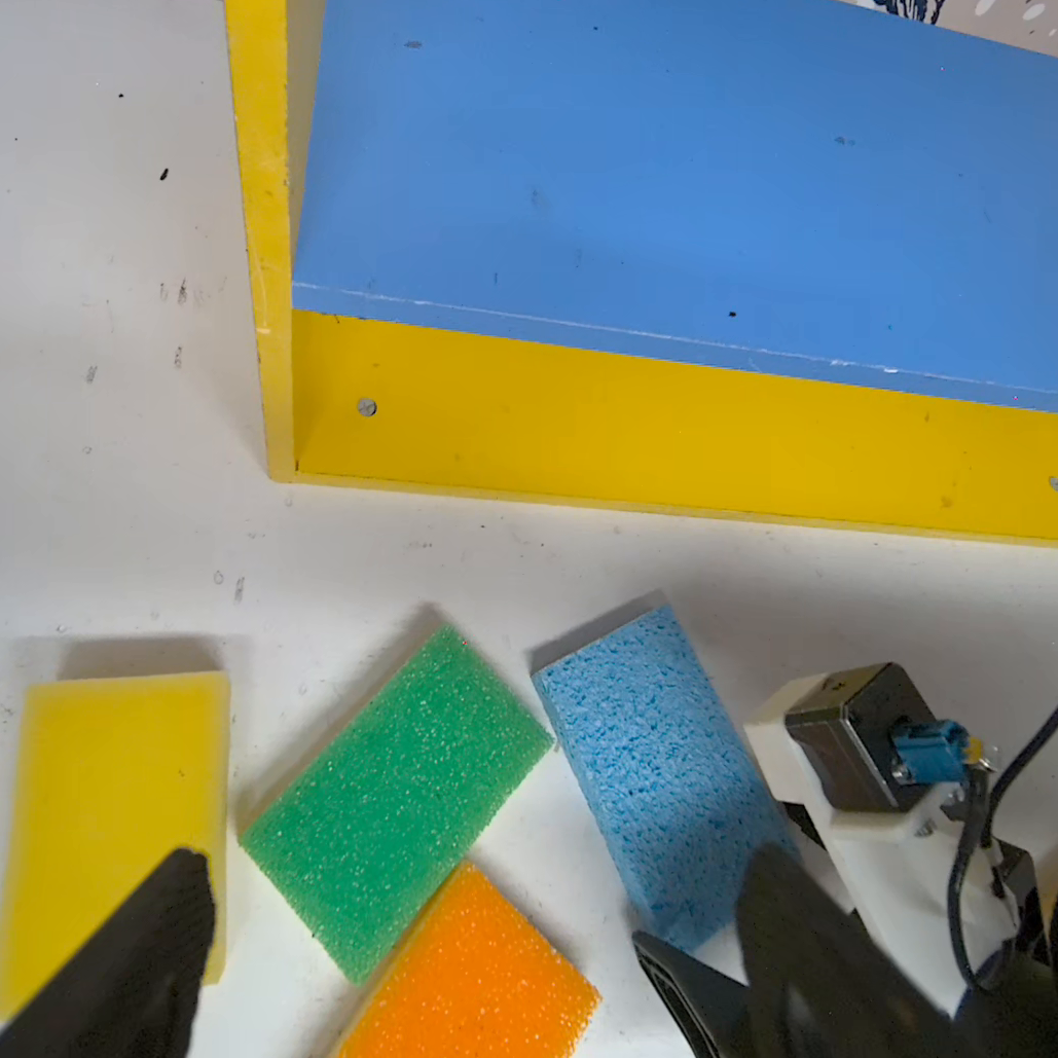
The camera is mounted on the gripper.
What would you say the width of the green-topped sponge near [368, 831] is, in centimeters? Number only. 6.6
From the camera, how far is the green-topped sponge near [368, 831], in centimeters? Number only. 26.9
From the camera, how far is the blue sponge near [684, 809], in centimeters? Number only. 30.6
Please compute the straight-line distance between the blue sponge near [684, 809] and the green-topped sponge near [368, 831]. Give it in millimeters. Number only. 139
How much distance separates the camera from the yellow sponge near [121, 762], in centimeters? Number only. 25.1
